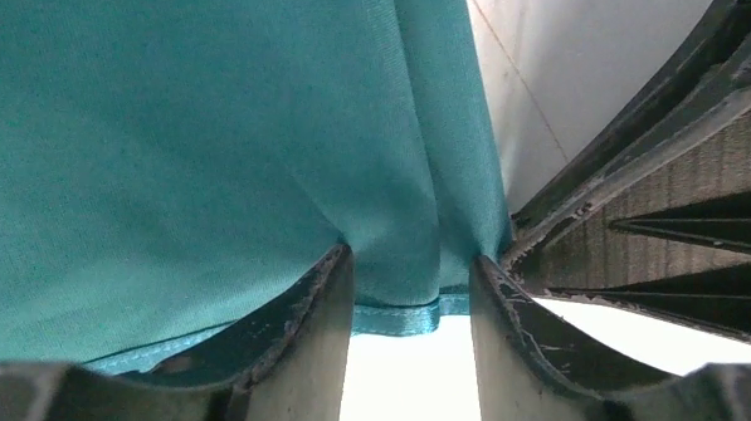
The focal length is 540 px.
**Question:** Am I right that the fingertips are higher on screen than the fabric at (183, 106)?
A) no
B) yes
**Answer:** A

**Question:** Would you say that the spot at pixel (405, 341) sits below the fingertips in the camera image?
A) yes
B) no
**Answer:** A

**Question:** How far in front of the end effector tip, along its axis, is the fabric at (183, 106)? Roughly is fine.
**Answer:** 13 mm

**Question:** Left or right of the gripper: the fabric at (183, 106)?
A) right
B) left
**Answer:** B

